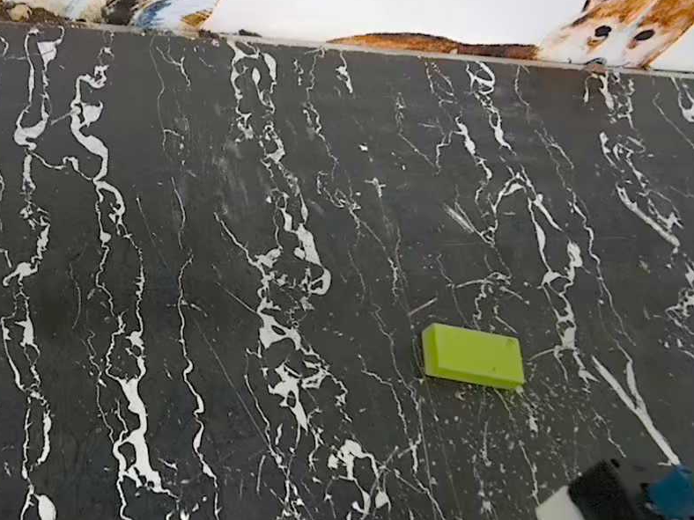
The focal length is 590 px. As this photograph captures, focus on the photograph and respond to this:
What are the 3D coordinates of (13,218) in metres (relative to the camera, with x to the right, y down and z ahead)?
(-0.208, -0.026, 0.334)

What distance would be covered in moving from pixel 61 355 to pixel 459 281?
0.919 ft

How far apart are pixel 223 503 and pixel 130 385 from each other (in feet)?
0.266

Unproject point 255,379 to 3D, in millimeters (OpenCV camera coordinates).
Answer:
(-56, 68, 357)

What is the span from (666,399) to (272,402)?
283 mm

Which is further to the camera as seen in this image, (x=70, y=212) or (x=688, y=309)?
(x=688, y=309)

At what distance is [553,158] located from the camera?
0.563m

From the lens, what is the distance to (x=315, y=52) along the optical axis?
513 mm

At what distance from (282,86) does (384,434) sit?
0.260 metres

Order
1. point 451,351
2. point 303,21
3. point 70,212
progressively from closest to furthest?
point 70,212 < point 451,351 < point 303,21

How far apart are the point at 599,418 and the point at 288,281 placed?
0.222 meters

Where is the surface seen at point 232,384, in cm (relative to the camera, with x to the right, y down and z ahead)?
(-7.0, 7.0, 34.9)

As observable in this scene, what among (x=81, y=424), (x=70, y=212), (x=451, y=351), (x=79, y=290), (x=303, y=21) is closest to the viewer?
(x=81, y=424)

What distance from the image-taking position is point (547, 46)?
0.637m

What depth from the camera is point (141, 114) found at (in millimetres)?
413

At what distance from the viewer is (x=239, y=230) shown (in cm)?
40.2

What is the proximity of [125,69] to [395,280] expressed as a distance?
0.245m

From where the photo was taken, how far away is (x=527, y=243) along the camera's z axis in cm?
50.3

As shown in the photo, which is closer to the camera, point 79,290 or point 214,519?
point 214,519

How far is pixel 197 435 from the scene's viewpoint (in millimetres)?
326

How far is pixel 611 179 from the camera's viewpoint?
0.577 meters

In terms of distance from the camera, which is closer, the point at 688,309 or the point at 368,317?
the point at 368,317

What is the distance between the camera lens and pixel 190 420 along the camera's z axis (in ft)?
1.076
